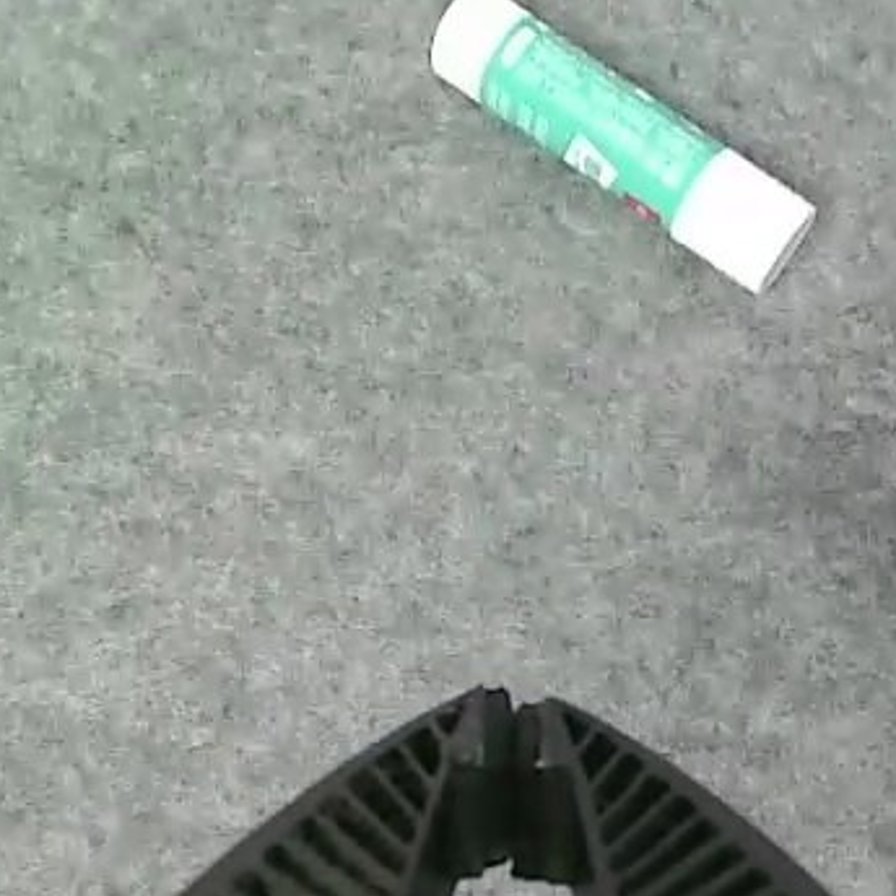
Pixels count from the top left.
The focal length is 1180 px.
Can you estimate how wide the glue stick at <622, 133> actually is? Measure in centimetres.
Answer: Approx. 1.9 centimetres.
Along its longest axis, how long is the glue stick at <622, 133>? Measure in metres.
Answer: Approx. 0.087 metres.
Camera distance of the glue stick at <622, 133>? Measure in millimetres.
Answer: Approx. 233 millimetres.
